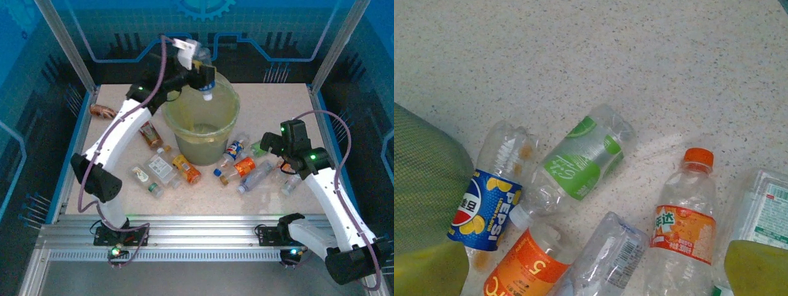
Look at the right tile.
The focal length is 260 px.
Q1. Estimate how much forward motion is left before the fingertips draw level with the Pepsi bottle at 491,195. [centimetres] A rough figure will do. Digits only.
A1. 16

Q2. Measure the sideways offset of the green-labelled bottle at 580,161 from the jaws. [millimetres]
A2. left 13

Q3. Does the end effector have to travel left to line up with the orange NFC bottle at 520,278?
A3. yep

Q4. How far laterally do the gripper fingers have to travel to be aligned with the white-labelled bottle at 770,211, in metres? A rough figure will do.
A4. right 0.15

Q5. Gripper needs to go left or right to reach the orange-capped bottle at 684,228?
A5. right

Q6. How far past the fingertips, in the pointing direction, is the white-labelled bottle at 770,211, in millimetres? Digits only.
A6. 110

